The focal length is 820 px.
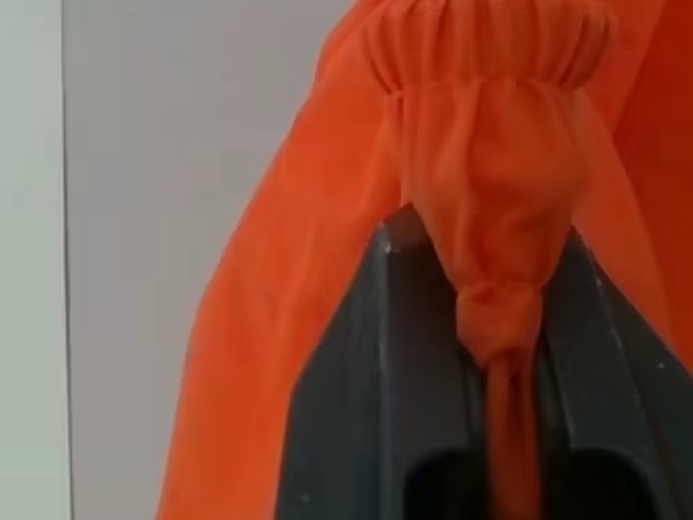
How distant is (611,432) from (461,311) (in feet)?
0.050

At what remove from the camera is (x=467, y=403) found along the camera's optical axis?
0.064 metres

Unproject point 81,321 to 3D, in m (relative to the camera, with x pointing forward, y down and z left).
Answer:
(0.338, 0.024, 0.108)

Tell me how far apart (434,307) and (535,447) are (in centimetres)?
1.4

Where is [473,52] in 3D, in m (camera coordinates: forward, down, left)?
(0.067, -0.018, -0.011)

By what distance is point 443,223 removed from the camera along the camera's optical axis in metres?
0.069

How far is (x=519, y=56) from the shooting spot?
0.219ft

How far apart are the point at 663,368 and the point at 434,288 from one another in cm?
2.0

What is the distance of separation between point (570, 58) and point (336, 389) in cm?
3.4

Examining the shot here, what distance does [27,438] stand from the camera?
1.092 ft

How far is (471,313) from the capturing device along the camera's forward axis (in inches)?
2.68

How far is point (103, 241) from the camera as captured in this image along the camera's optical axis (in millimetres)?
348

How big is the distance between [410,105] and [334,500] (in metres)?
0.033

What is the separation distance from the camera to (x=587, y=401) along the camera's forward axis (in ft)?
0.208

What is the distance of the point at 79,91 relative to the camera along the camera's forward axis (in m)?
0.383

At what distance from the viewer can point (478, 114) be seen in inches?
2.67

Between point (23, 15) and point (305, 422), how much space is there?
16.54 inches

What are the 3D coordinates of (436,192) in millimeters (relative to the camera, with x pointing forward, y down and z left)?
(69, -6, -8)
